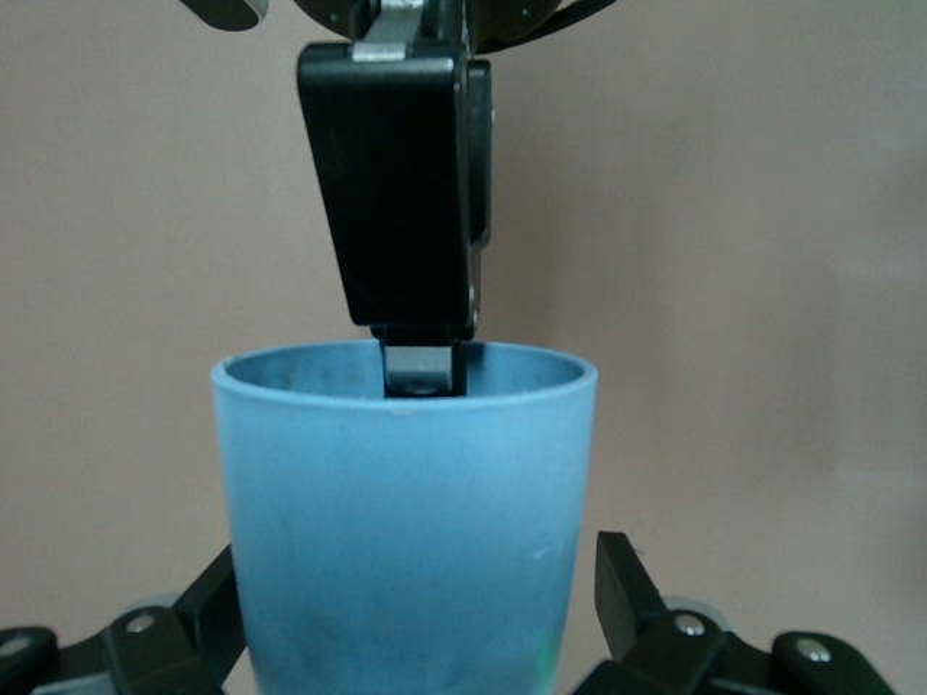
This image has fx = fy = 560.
- vertical error from the tool axis to the light-blue cup, wrist view: Up 3.8 centimetres.
